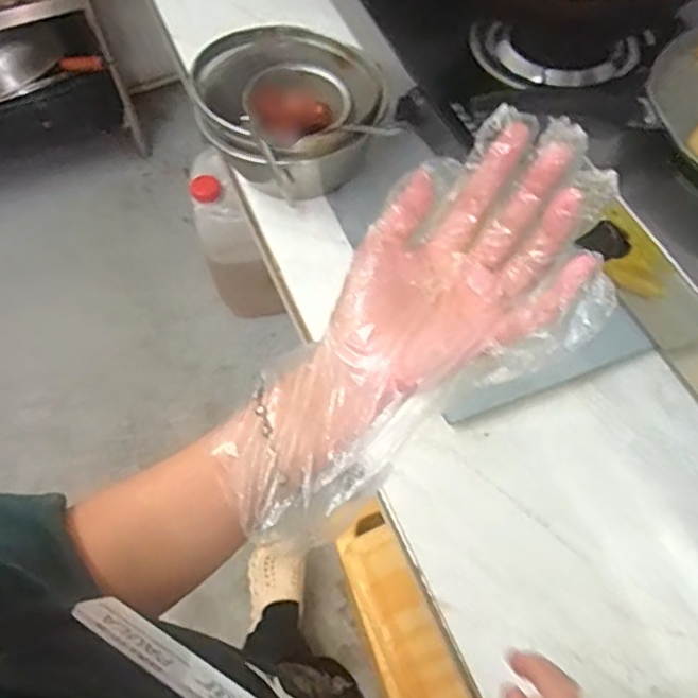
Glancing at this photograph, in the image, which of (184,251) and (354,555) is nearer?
(354,555)

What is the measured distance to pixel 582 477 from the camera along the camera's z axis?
635mm

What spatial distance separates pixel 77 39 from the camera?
1487 millimetres

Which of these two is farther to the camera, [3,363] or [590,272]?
[3,363]

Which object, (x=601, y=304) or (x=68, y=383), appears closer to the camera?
(x=601, y=304)

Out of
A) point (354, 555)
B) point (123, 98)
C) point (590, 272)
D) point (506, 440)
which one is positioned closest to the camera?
point (590, 272)

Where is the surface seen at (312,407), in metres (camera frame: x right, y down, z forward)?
(-0.018, 0.029, 0.320)

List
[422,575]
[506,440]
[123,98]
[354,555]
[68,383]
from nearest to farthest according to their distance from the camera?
[422,575]
[506,440]
[354,555]
[68,383]
[123,98]

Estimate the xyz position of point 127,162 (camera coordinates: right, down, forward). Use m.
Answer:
(-0.609, -0.512, 1.771)

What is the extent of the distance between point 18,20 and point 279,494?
1.58 metres

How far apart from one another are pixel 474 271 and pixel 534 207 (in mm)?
43

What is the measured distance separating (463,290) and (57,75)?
1.53 metres

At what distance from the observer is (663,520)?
0.60 meters

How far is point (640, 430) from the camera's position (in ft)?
2.11

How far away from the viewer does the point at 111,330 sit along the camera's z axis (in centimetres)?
161.9

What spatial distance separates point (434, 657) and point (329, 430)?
64.3 cm

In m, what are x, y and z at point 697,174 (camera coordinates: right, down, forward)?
(0.327, -0.164, 0.604)

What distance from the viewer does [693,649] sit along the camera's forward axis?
54.5 centimetres

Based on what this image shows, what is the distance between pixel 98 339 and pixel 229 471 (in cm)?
140.8

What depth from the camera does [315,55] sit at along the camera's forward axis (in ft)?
2.73

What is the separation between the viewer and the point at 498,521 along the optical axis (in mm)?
621

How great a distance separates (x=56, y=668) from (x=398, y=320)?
0.21 metres

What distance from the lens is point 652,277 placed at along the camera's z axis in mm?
772
